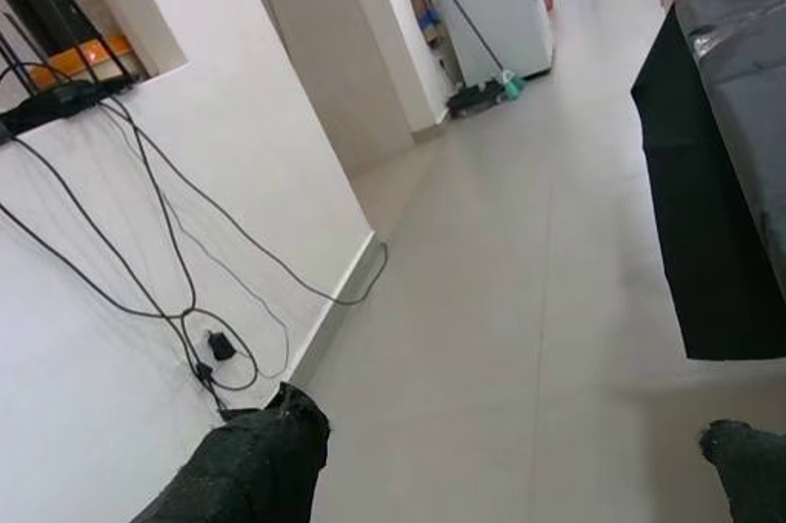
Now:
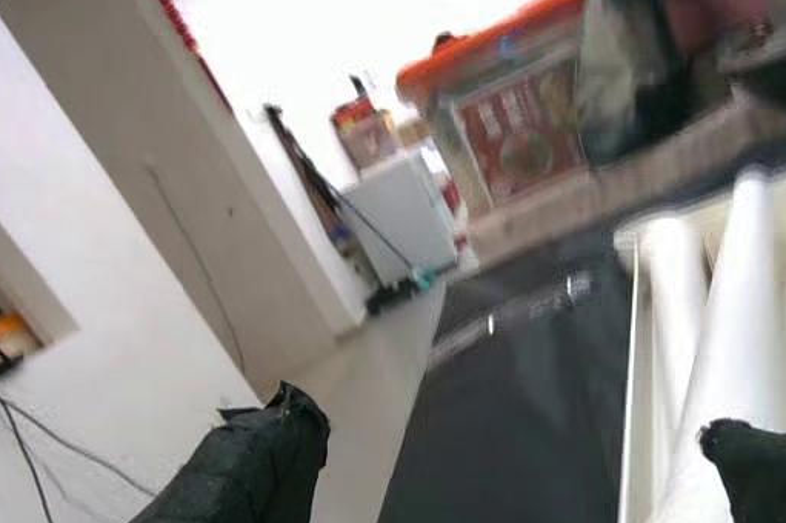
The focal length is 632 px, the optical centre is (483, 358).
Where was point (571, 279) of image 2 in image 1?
out of view
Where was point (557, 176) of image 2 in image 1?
out of view
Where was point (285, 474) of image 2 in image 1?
on the gripper
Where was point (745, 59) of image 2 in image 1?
out of view
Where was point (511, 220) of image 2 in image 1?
out of view
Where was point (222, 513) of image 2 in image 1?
on the gripper
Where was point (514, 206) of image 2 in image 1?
out of view
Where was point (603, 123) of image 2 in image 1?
out of view
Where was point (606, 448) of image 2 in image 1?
out of view
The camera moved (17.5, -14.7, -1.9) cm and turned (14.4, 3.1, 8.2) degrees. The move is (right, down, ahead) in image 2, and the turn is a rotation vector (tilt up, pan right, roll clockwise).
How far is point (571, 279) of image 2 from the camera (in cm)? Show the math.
In image 1: out of view, so can't triangulate
Depth by eye: about 61.6 cm
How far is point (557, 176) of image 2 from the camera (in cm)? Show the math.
In image 1: out of view, so can't triangulate
Depth by eye: about 112.3 cm
